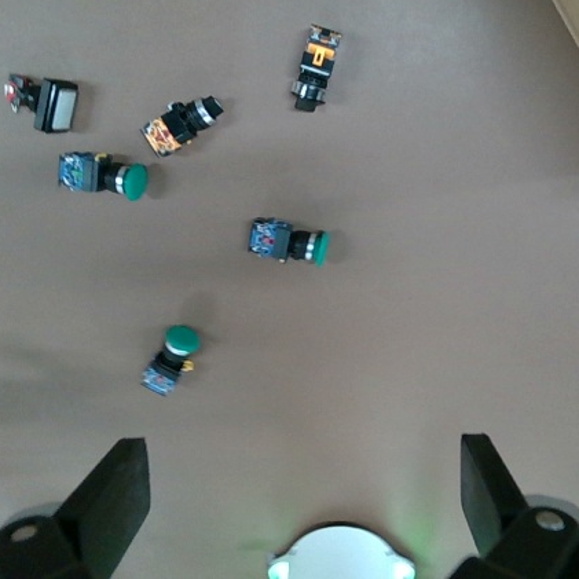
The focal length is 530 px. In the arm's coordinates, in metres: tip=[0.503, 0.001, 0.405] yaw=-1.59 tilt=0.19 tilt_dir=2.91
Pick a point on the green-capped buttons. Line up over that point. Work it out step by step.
Green-capped buttons: pixel (285, 242)
Spot straight below the gripper: (341, 192)
Offset right in the image ≈ -0.057 m
Offset up in the image ≈ -0.046 m
Image right, in the arm's axes = (cos(yaw), sin(yaw)) = (cos(-1.59), sin(-1.59)) = (-0.019, -1.000)
Image up, in the arm's axes = (-sin(yaw), cos(yaw)) = (1.000, -0.019)
Move = offset right * image right + offset up * image up = -0.057 * (-0.019, -1.000) + (-0.046) * (1.000, -0.019) = (-0.045, 0.058) m
New position = tip + move = (0.503, 0.001) + (-0.045, 0.058) = (0.458, 0.059) m
Distance to move = sqrt((-0.045)^2 + 0.058^2) = 0.073 m
Lined up to begin with (within 0.02 m)? 0.073 >= 0.02, so no
